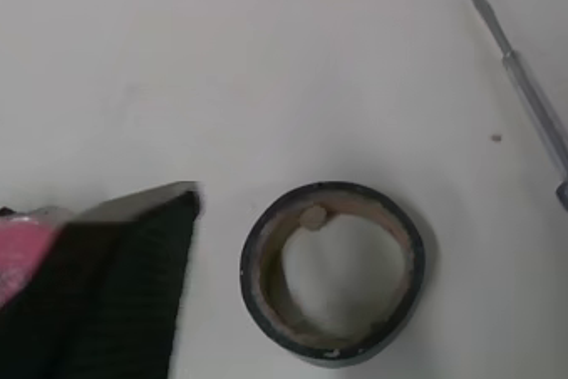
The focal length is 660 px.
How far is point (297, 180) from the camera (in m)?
0.175
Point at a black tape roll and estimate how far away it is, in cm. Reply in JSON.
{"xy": [307, 208], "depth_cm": 16.4}
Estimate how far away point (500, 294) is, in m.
0.153
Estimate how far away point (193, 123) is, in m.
0.188
